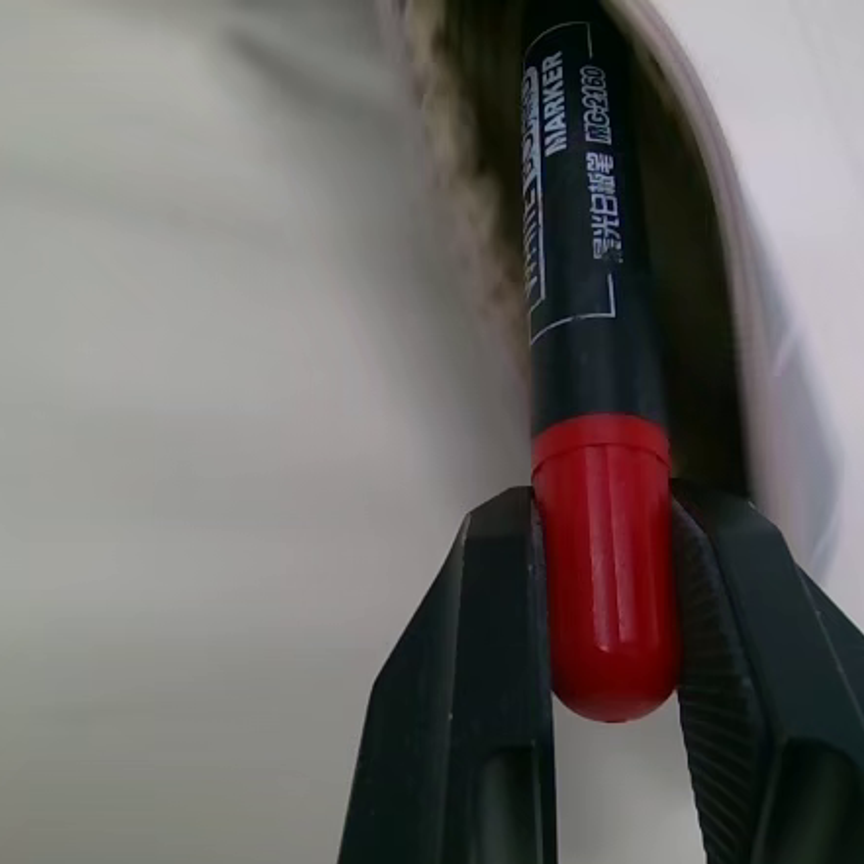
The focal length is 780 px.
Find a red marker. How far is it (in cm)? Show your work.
Pixel: (580, 294)
Endpoints: (532, 363), (661, 357)
Span in pixels = sqrt((661 - 532)**2 + (363 - 357)**2) = 129 px
Physical span ~ 1.7 cm
Distance from the camera = focal length * physical span / span in pixels = 780 * 1.7 / 129 = 10.3 cm
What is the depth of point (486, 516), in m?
0.09
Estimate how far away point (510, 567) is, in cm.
7.5
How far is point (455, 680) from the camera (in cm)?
6.4
